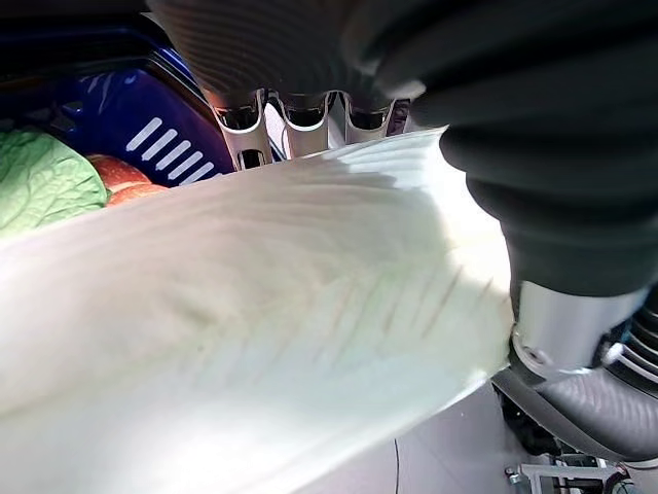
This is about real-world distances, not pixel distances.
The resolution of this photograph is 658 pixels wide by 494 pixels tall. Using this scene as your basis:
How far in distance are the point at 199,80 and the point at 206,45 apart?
23 millimetres

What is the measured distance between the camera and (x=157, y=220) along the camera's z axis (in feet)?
0.342

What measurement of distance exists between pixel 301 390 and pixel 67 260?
78mm

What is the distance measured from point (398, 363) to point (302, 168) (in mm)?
75

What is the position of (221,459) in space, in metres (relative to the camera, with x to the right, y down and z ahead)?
(-0.026, 0.044, 0.074)

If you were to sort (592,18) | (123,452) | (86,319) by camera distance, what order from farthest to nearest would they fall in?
(86,319), (123,452), (592,18)

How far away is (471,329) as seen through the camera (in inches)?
3.52

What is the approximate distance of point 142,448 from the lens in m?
0.066

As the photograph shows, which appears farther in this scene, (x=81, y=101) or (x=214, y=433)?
(x=81, y=101)

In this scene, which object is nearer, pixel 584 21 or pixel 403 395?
pixel 584 21

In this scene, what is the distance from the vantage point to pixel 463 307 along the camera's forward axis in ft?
0.295

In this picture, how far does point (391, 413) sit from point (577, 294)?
5.4cm

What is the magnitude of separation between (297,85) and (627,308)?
3.26 inches

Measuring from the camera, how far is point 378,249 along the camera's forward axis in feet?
0.330

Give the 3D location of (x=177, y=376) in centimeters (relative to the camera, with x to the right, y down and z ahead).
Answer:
(-3.9, 2.7, 8.0)

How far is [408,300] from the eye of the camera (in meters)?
0.091

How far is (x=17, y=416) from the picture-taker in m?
0.070

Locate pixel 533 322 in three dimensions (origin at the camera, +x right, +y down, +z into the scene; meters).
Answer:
(0.047, 0.014, 0.077)

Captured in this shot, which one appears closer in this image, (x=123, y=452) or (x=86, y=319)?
(x=123, y=452)

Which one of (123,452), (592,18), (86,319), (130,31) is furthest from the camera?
(130,31)

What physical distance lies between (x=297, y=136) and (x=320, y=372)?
0.312ft

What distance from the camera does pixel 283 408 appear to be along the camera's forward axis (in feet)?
0.260

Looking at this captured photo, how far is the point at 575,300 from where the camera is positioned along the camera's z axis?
0.066 meters
